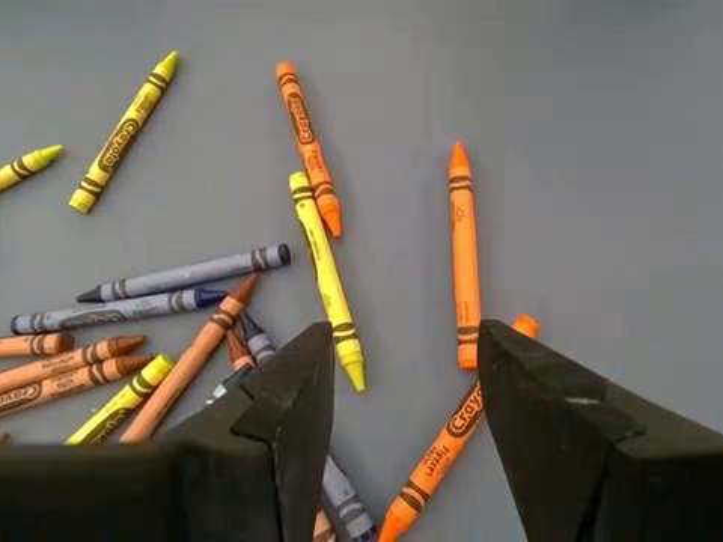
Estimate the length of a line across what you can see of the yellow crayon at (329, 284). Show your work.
True span ≈ 9.2 cm
Edge pixels: (296, 172), (360, 390)
Apparent span = √((360 − 296)² + (390 − 172)²) = 227 px
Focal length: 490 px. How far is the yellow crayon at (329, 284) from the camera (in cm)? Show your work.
Depth = focal length × true span / apparent span = 490 × 9.2 / 227 = 19.9 cm
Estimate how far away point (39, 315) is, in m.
0.204
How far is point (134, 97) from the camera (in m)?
0.234
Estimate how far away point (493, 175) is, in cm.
19.8
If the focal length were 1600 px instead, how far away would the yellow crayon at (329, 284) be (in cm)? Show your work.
Depth = focal length × true span / apparent span = 1600 × 9.2 / 227 = 64.8 cm
